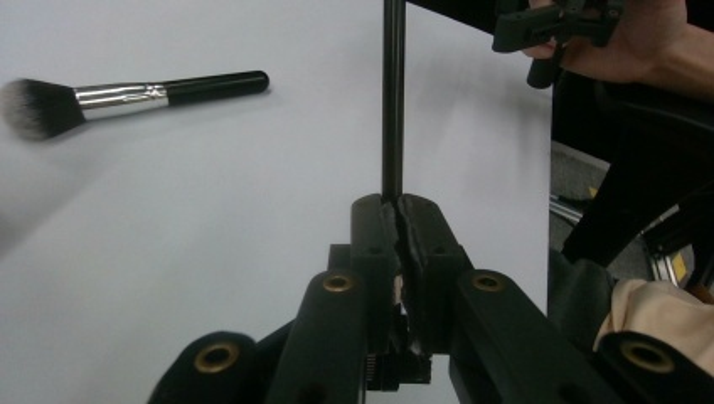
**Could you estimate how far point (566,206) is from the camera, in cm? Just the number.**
111

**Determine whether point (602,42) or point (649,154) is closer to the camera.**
point (602,42)

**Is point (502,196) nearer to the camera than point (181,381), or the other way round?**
point (181,381)

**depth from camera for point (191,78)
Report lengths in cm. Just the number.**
29

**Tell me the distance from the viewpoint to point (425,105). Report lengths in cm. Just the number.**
35

